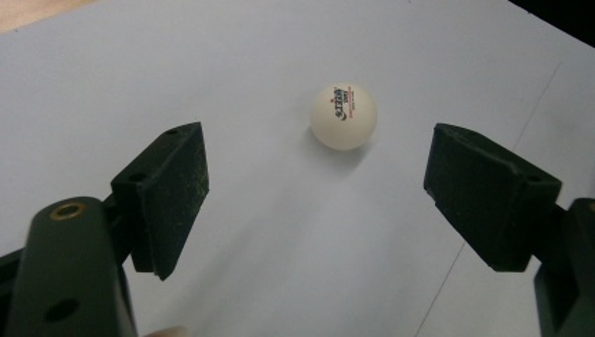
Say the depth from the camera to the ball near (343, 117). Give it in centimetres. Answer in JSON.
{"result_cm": 16.4}
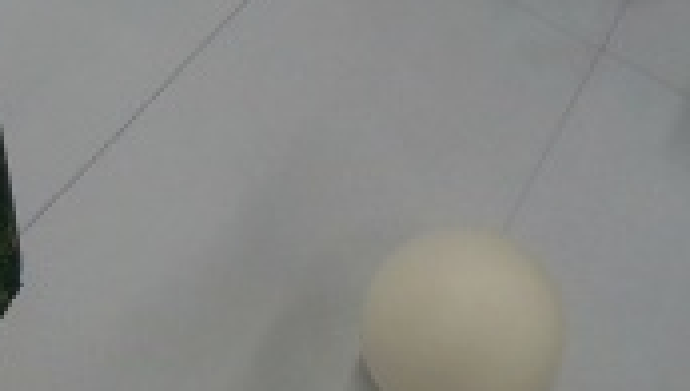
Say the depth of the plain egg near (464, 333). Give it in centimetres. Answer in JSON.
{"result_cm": 15.8}
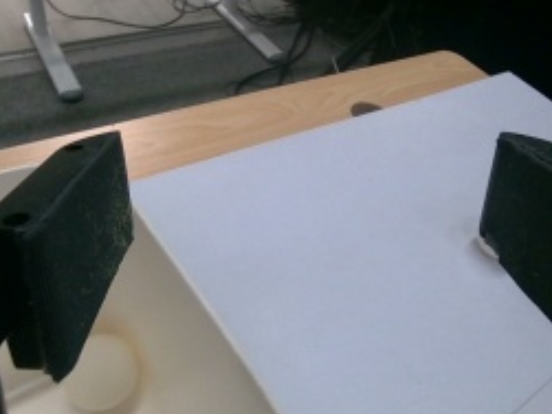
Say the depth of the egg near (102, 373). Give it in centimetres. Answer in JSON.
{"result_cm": 27.5}
